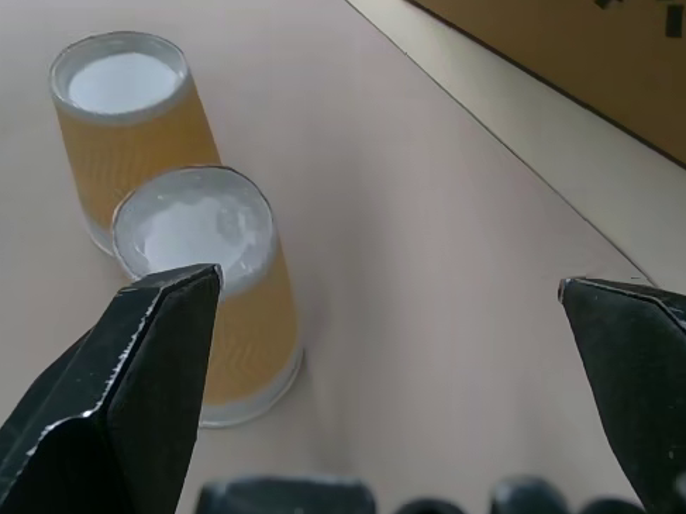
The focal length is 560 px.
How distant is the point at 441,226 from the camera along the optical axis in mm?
299

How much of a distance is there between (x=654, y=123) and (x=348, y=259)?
0.216 m

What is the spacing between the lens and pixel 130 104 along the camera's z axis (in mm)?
212

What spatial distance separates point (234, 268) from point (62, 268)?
0.441 feet

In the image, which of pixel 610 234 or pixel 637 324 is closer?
pixel 637 324

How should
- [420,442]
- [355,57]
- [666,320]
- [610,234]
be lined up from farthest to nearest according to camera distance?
1. [355,57]
2. [610,234]
3. [420,442]
4. [666,320]

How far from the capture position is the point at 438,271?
28.1 centimetres

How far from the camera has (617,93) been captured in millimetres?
344

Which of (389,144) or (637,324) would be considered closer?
(637,324)

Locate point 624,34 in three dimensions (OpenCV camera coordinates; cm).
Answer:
(16.6, -13.1, 32.1)

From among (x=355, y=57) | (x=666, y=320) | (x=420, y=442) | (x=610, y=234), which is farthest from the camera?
(x=355, y=57)

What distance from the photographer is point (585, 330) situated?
9.4cm

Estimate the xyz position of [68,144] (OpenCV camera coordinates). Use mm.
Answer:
(-111, -46, 225)

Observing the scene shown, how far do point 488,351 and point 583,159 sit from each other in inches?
6.14

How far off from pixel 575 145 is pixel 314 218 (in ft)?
0.581

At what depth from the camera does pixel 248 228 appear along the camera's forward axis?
179 mm

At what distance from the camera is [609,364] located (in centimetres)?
8.6

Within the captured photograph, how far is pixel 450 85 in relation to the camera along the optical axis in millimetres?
371

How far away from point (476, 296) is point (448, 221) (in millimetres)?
48

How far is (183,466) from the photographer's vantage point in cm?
7.9

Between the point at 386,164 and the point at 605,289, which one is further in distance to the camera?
the point at 386,164

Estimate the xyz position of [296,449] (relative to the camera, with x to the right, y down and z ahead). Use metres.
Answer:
(-0.019, 0.078, 0.226)

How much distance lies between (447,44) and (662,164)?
6.57 inches
